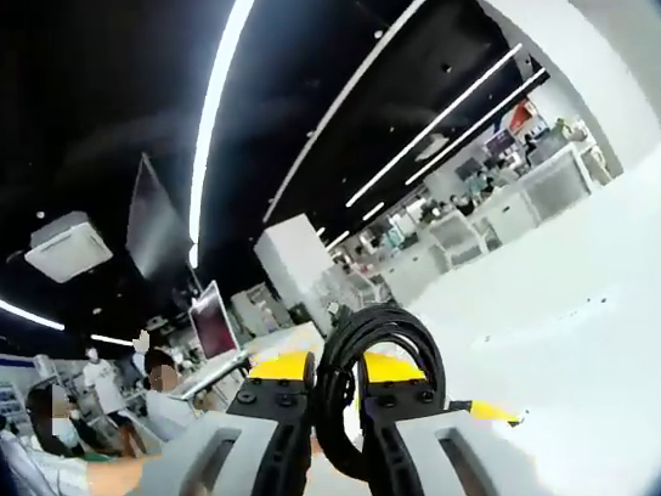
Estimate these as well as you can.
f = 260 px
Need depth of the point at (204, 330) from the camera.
approx. 86.4 cm
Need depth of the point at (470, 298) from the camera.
approx. 60.4 cm
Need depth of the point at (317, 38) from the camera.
approx. 173.2 cm
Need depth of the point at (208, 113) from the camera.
approx. 168.2 cm
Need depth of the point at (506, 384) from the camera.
approx. 24.9 cm
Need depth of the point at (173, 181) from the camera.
approx. 236.5 cm
